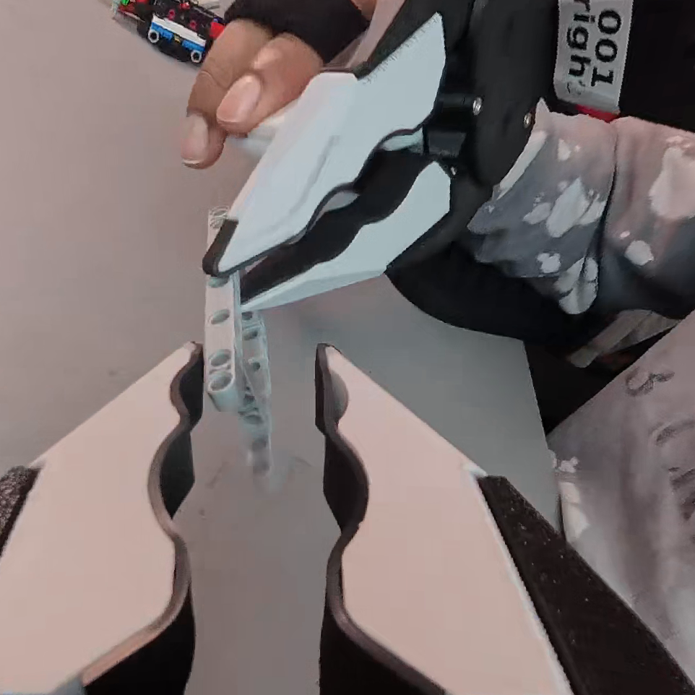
Operator: Tell me which of point column 542, row 409 and point column 214, row 519 is more distant from the lens.
Robot: Point column 542, row 409, I'd say.
Operator: Depth check: is point column 149, row 228 in front of point column 685, row 34 from the camera's point of view?
Robot: No
Operator: Tell me the distance between point column 542, row 409 and point column 537, row 289.
Robot: Somewhere around 3.4 inches.
Operator: which is deeper point column 136, row 210 or point column 537, row 289
Robot: The more distant is point column 537, row 289.
Operator: If I'm looking through this camera, how far away is point column 91, row 583?
Robot: 2.7 inches.
